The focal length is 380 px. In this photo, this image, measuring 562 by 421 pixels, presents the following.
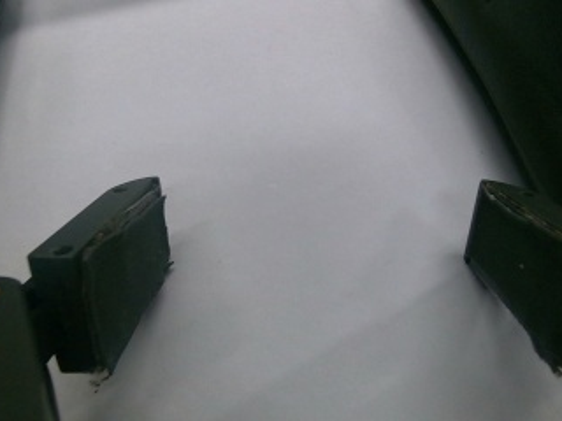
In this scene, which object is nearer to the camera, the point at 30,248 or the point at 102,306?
the point at 102,306

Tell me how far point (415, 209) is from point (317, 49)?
0.270 feet

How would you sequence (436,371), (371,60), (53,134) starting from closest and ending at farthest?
1. (436,371)
2. (53,134)
3. (371,60)

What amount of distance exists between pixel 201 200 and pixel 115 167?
0.096 ft

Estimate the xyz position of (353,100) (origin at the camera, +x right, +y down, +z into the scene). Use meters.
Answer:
(0.026, -0.040, 0.137)

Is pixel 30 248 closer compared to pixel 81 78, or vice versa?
pixel 30 248

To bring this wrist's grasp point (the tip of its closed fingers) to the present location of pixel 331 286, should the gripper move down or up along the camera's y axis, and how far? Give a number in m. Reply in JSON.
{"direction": "down", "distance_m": 0.017}

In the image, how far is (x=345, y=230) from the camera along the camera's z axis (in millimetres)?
106

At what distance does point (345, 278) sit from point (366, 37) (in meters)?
0.111

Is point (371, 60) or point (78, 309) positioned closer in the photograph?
point (78, 309)

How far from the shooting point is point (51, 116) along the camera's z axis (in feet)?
0.440

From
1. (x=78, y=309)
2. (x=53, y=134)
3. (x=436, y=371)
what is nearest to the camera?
(x=78, y=309)

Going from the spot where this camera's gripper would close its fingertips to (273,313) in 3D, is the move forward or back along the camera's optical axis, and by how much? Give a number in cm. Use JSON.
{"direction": "back", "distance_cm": 1.7}

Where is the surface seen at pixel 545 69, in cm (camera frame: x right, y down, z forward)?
(7.3, -3.9, 10.2)

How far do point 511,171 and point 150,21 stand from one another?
0.155 m

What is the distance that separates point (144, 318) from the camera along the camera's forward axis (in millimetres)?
93

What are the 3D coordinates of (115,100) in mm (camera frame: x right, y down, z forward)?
(-59, -39, 138)

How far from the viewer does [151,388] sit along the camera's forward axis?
8.5cm

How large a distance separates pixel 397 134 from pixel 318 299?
0.213ft

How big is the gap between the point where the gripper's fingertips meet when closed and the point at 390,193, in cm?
2.1

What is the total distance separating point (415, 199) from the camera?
11.2 cm

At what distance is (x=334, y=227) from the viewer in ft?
0.351

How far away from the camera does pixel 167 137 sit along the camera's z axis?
127 mm

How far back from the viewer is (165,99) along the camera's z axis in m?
0.138

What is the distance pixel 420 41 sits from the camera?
0.517ft

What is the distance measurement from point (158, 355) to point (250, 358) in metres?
0.021

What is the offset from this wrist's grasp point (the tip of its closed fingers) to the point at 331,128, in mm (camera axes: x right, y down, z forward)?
(3, -30, 18)
